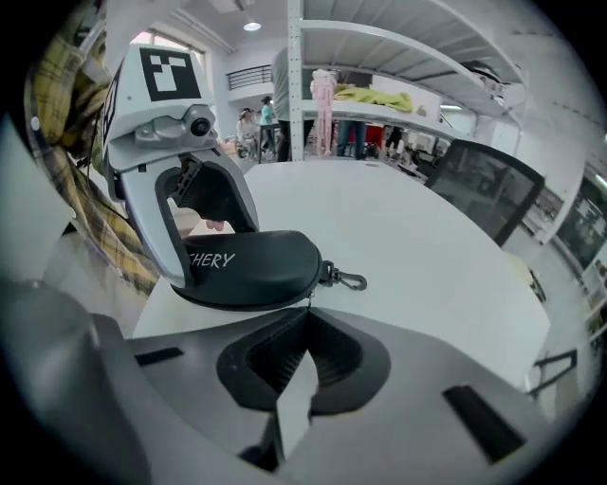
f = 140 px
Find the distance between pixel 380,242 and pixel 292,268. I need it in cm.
Just about 15.2 cm.
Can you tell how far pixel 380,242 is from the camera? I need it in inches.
It's 7.8 in away.
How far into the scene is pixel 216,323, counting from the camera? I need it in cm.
The depth is 12.1 cm.
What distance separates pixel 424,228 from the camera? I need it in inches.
The camera is 8.5 in from pixel 424,228.
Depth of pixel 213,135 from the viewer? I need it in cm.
Its depth is about 11.2 cm.
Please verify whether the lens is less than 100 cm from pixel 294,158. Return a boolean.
true
